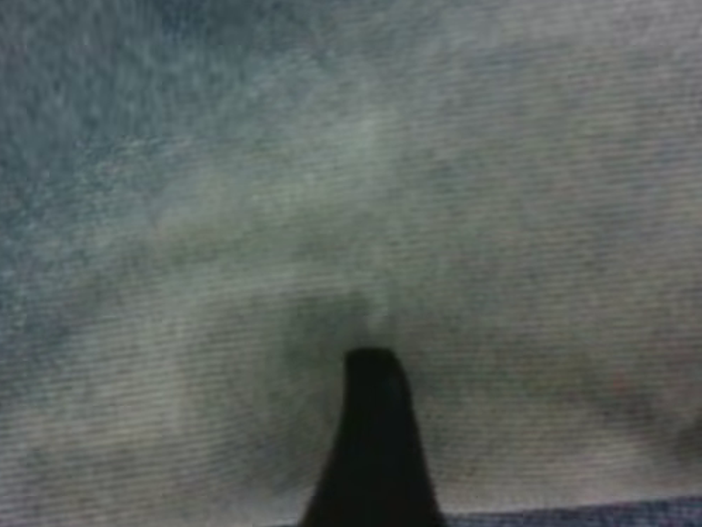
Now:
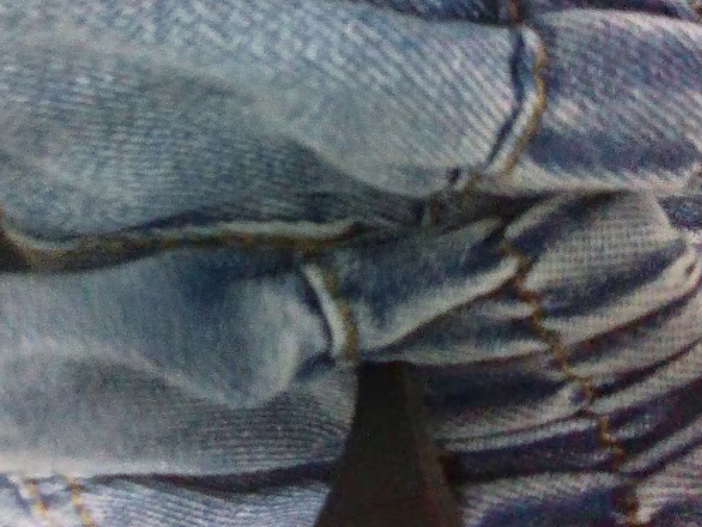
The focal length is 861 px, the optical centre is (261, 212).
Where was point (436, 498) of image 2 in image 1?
on the gripper
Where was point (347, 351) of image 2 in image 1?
moved
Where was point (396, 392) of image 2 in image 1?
on the gripper
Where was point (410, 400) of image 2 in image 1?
on the gripper
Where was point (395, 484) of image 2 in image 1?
on the gripper
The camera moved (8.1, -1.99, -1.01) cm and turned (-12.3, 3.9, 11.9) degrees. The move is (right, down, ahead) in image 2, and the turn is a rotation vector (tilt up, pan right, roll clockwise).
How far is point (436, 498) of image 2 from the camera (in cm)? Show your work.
Same point in image 1: it moves with the camera, so can't triangulate
Depth ≈ 8.8 cm
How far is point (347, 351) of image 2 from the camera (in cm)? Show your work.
Same point in image 1: it moved, so can't triangulate
Depth ≈ 10.0 cm
